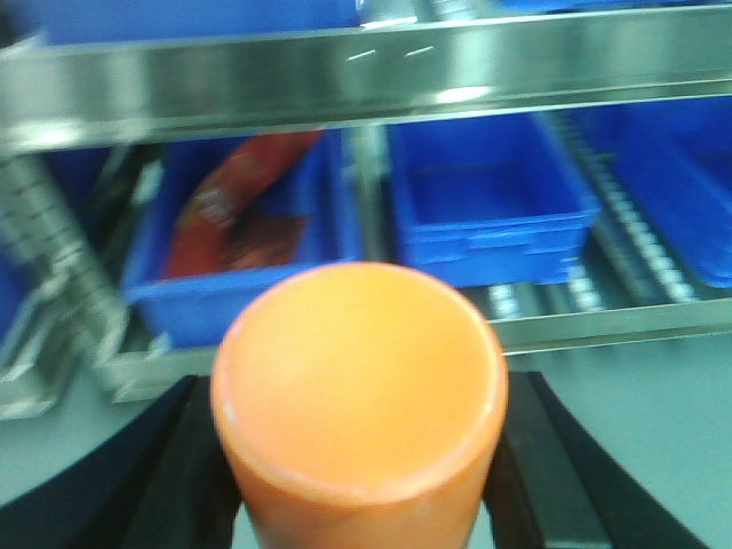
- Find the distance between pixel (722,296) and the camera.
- Its depth is about 1.09 m.
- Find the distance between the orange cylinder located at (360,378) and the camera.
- Its depth is about 0.10 m.
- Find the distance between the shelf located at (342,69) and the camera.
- Its depth is about 0.58 m.
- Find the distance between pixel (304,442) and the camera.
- Its depth is about 0.09 m.
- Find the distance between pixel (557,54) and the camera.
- Its depth is about 0.59 m.
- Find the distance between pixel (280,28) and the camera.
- Its depth is about 0.55 m.
